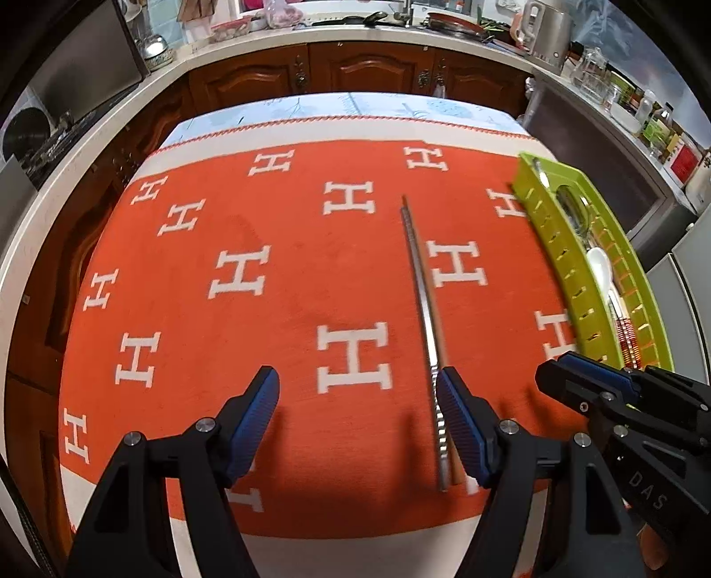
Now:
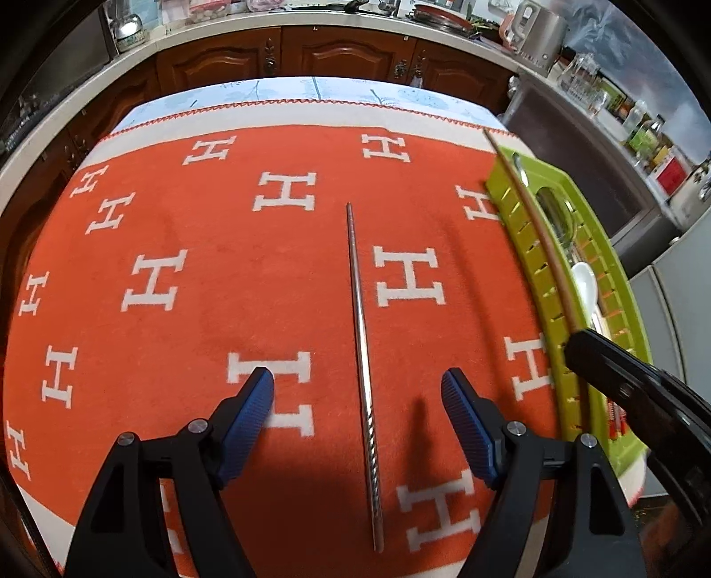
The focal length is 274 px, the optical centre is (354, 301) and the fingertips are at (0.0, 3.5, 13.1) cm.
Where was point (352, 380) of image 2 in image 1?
[421, 343]
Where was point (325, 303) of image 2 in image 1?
[394, 285]
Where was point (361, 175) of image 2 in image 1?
[409, 183]
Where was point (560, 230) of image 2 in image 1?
[577, 222]
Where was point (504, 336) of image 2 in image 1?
[535, 310]
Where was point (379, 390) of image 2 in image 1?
[441, 352]
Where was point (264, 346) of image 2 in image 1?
[347, 319]
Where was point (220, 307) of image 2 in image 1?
[305, 291]
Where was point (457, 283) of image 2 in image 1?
[495, 269]
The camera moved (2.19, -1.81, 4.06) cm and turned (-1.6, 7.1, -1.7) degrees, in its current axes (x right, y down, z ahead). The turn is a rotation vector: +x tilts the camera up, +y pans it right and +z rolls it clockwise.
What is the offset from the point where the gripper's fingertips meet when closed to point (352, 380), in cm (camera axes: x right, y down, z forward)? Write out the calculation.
Match in image 1: (421, 343)
Lens distortion: small
With the camera's turn undone = (421, 343) rotated by (1.6, -7.1, 1.7) degrees = (385, 336)
Shift in y = 336 - 380 = -44 px
Pixels from centre = 336 - 301 = 35 px
Depth = (focal length · move down - pixels from centre · move ahead) / shift = (274 · (-1.81) - 35 · 4.06) / (-44) = (-495.94 - 142.1) / (-44) = -638.04 / (-44) = 14.5 cm
Right of the camera = (x - centre x) · depth / focal length = (352 - 354) · 14.5 / 274 = -0.1 cm
Down from the camera = (y - centre y) · depth / focal length = (380 - 301) · 14.5 / 274 = 4.2 cm
From the fingertips = (right, down, depth) - fingertips = (-0.1, 4.2, 14.5) - (0.0, 3.5, 13.1) = (-0.1, 0.7, 1.4) cm
Between the fingers? maybe
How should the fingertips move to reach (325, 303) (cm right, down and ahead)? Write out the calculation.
Match in image 1: (394, 285)
Lens distortion: small
With the camera's turn undone = (394, 285) rotated by (1.6, -7.1, 1.7) degrees = (360, 278)
Shift in x = 360 - 325 = 35 px
Pixels from centre = 360 - 354 = 6 px
Depth = (focal length · move right - pixels from centre · move ahead) / shift = (274 · 2.19 - 6 · 4.06) / 35 = (600.06 - 24.36) / 35 = 575.7 / 35 = 16.4 cm
Right of the camera = (x - centre x) · depth / focal length = (325 - 354) · 16.4 / 274 = -1.7 cm
Down from the camera = (y - centre y) · depth / focal length = (303 - 301) · 16.4 / 274 = 0.1 cm
From the fingertips = (right, down, depth) - fingertips = (-1.7, 0.1, 16.4) - (0.0, 3.5, 13.1) = (-1.7, -3.4, 3.3) cm
Between the fingers? no
